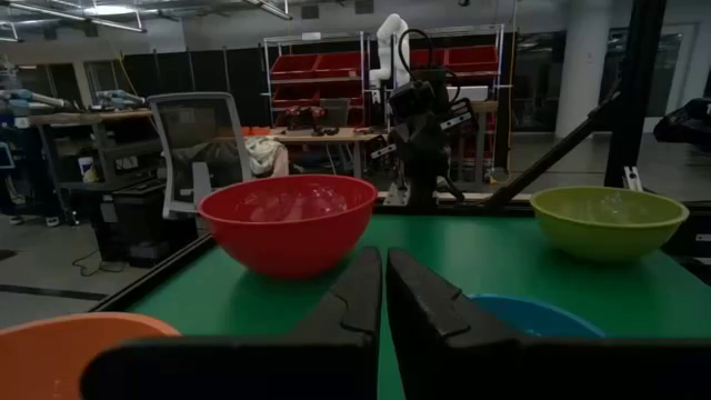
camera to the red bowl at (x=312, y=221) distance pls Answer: 16.6 inches.
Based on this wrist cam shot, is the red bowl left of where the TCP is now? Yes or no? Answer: Yes.
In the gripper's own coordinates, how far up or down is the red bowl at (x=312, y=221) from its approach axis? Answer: Down by 4.3 inches.
